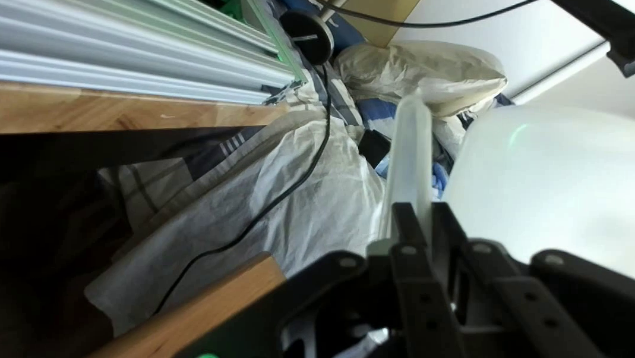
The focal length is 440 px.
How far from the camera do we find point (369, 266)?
0.126m

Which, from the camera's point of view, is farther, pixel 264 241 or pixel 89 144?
pixel 264 241

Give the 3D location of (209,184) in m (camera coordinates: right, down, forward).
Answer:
(-0.159, 0.007, 0.658)

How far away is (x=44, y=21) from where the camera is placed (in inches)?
5.21

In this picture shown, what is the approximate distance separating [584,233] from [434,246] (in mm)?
82

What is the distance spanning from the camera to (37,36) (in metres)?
0.137

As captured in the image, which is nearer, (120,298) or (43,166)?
(43,166)

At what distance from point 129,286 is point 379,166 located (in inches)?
19.05

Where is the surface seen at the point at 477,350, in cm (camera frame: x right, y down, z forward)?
(3.3, 3.6, 8.9)

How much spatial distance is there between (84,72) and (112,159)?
0.425ft

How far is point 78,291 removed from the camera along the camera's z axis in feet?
2.667

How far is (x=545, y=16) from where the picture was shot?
6.247 ft

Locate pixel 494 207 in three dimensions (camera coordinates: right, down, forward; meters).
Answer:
(0.085, 0.014, 0.204)

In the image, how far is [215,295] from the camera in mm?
333

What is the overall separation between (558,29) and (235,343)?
2261 mm

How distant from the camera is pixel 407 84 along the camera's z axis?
3.464 feet

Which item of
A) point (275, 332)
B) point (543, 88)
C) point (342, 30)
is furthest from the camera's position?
point (543, 88)

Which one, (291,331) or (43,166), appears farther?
(43,166)

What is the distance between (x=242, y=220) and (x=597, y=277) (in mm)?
573

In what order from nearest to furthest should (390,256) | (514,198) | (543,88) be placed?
(390,256)
(514,198)
(543,88)

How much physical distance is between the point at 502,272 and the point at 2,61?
0.518ft

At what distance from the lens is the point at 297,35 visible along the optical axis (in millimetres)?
874

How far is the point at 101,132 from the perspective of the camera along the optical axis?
0.756 ft
